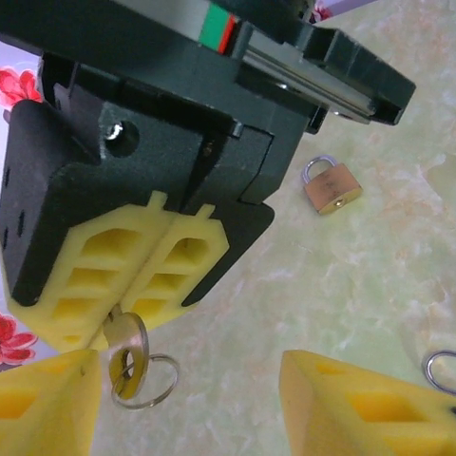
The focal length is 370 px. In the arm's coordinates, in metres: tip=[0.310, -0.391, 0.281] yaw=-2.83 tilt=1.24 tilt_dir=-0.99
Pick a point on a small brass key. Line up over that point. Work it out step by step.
Small brass key: pixel (127, 348)
Going straight down, the gripper lands at: (189, 344)
Offset right in the image ≈ -0.009 m
Offset up in the image ≈ -0.002 m
Image right, in the arm's axes = (cos(yaw), sin(yaw)) = (cos(-2.83), sin(-2.83)) = (-0.952, -0.307)
Image up, in the arm's axes = (-sin(yaw), cos(yaw)) = (0.307, -0.952)
Move = offset right × image right + offset up × image up = -0.009 × (-0.952, -0.307) + (-0.002) × (0.307, -0.952) = (0.008, 0.005) m
Goal = tip + move = (0.310, -0.391) + (0.008, 0.005) = (0.318, -0.386) m
Distance to move = √(0.008² + 0.005²) = 0.009 m
Lined up to begin with (within 0.02 m)? 0.009 < 0.02, so yes
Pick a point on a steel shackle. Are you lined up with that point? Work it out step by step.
Steel shackle: pixel (455, 366)
Going straight down, the gripper lands at: (189, 344)
Offset right in the image ≈ 0.036 m
Offset up in the image ≈ 0.048 m, after correcting for the viewing angle (in raw pixels, the point is below the landing spot)
Image right, in the arm's axes = (cos(yaw), sin(yaw)) = (cos(-2.83), sin(-2.83)) = (-0.952, -0.307)
Image up, in the arm's axes = (-sin(yaw), cos(yaw)) = (0.307, -0.952)
Move = offset right × image right + offset up × image up = 0.036 × (-0.952, -0.307) + 0.048 × (0.307, -0.952) = (-0.020, -0.057) m
Goal = tip + move = (0.310, -0.391) + (-0.020, -0.057) = (0.290, -0.448) m
Distance to move = √((-0.020)² + (-0.057)²) = 0.060 m
Lined up (within 0.02 m)? 0.060 ≥ 0.02, so no
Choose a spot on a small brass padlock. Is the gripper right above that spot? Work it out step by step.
Small brass padlock: pixel (331, 185)
Going straight down, the gripper lands at: (189, 344)
Offset right in the image ≈ -0.007 m, after correcting for the viewing angle (in raw pixels, the point is right of the landing spot)
Offset up in the image ≈ 0.233 m
Image right, in the arm's axes = (cos(yaw), sin(yaw)) = (cos(-2.83), sin(-2.83)) = (-0.952, -0.307)
Image up, in the arm's axes = (-sin(yaw), cos(yaw)) = (0.307, -0.952)
Move = offset right × image right + offset up × image up = -0.007 × (-0.952, -0.307) + 0.233 × (0.307, -0.952) = (0.078, -0.220) m
Goal = tip + move = (0.310, -0.391) + (0.078, -0.220) = (0.388, -0.611) m
Distance to move = √(0.078² + (-0.220)²) = 0.233 m
Lined up (within 0.02 m)? 0.233 ≥ 0.02, so no
